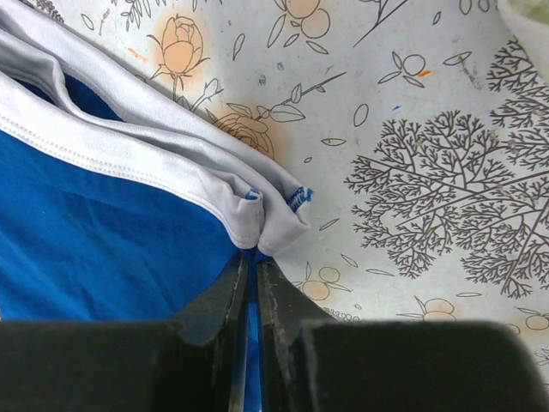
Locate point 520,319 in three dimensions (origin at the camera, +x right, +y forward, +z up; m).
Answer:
(0.085, 0.131, -0.039)

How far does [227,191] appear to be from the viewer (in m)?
0.129

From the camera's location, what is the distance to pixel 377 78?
110mm

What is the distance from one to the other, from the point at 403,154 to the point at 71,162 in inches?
4.80

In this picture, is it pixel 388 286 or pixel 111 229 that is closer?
pixel 388 286

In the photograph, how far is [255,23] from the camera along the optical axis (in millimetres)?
114

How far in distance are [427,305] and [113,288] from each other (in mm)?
148

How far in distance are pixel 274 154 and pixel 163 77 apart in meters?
0.049

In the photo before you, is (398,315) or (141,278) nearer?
(398,315)

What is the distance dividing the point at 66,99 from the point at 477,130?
0.141m

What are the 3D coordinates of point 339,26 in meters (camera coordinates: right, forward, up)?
(0.018, 0.107, 0.051)

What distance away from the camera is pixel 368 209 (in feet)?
0.428

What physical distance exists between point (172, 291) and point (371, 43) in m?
0.135

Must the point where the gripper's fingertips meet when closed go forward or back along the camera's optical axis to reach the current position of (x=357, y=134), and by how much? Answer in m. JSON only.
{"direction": "back", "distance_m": 0.029}

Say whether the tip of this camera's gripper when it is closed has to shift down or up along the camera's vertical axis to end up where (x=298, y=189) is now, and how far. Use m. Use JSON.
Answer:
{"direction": "up", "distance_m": 0.026}

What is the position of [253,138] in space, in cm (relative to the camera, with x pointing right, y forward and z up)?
(-0.8, 13.2, 2.4)

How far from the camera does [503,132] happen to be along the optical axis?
106mm

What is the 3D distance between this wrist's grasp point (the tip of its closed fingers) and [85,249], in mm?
91

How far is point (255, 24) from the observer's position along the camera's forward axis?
114 millimetres

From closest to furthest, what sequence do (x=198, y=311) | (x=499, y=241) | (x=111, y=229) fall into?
(x=198, y=311) < (x=499, y=241) < (x=111, y=229)

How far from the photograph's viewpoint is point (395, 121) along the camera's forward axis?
11.4 cm

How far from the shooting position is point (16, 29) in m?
0.138

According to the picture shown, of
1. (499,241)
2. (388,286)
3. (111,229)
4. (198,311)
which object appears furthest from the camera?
(111,229)

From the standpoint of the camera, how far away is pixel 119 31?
0.425ft

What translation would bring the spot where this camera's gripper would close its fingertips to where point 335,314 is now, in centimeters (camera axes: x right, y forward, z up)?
(3.5, 0.9, -2.6)

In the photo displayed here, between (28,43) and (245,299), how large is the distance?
0.132 metres

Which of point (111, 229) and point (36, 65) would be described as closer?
point (36, 65)
